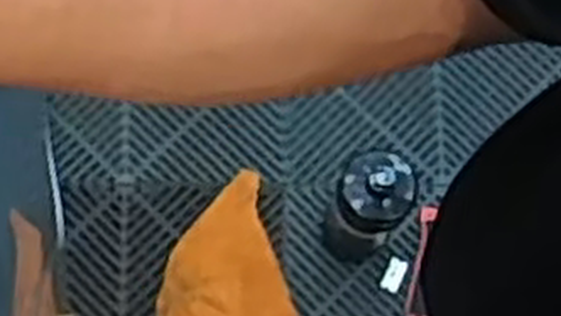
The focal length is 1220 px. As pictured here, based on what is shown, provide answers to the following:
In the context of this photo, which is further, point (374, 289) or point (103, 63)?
point (374, 289)

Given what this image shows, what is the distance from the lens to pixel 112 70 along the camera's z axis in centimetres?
36.9

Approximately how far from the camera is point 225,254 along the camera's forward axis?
1.427 m

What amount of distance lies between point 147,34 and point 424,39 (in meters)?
0.100

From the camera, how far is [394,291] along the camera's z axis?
1.441 m

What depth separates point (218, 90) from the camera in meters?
0.390

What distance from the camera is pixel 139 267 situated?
1431mm

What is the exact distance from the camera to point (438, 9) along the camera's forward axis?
1.322 ft

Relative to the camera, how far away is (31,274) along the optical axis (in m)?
1.315

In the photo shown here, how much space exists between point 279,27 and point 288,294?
107.8 cm

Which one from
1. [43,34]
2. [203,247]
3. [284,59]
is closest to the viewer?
[43,34]

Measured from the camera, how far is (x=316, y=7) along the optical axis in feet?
1.255

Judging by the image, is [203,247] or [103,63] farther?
[203,247]

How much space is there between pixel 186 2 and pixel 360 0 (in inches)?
2.34

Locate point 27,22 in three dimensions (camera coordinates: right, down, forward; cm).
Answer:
(-7.2, -3.8, 34.3)

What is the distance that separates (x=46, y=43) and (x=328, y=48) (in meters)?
0.094

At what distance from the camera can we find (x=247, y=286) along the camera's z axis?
1425mm

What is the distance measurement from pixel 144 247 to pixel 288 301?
18.1 centimetres

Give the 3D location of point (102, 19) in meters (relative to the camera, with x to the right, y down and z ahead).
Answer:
(-0.052, -0.040, 0.353)

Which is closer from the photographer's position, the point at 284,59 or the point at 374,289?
the point at 284,59

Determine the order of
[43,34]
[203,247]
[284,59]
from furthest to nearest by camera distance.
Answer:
1. [203,247]
2. [284,59]
3. [43,34]

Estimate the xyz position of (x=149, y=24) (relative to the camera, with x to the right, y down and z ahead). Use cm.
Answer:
(-3.9, -4.0, 36.1)
